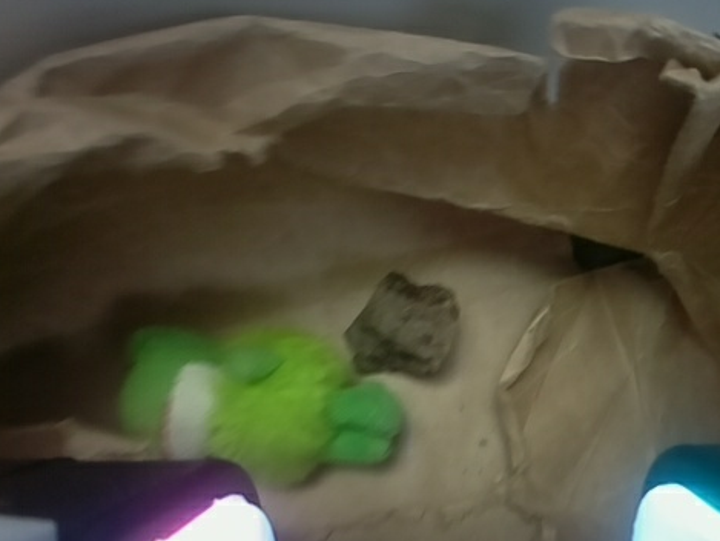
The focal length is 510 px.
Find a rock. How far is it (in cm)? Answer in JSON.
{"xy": [401, 325], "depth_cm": 14.5}
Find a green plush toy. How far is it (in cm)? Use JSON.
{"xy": [272, 400], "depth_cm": 13.2}
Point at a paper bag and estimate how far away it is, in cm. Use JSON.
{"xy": [708, 309], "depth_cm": 14.3}
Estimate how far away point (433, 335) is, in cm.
14.7
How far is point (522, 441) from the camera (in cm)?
16.3
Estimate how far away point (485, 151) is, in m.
0.125
